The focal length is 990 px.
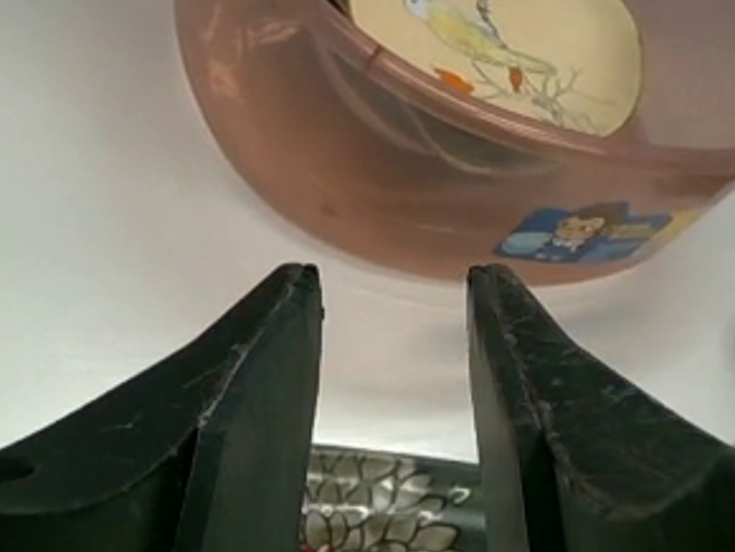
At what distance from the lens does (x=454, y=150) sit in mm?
457

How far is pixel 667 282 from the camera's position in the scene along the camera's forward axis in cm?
64.5

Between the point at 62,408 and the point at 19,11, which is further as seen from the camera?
the point at 19,11

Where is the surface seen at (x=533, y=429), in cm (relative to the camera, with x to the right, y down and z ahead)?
(1.4, 1.3, 8.4)

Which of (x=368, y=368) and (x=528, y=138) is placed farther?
(x=368, y=368)

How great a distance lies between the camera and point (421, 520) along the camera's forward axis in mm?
469

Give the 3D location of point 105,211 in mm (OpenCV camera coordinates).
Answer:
(-133, -34, 512)

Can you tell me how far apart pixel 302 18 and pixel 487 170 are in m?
0.113

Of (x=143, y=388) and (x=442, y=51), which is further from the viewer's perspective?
(x=442, y=51)

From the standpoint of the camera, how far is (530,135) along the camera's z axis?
428mm

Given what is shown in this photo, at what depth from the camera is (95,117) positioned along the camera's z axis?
1.779 feet

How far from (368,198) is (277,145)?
0.184 ft

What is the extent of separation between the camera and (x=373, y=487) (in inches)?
18.27

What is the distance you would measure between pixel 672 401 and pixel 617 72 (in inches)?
7.99

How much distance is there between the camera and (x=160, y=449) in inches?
3.22

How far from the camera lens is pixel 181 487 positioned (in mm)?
75

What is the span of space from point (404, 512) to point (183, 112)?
25.6 cm

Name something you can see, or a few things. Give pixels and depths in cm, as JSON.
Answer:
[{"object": "bin", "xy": [295, 107], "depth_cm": 48.9}]
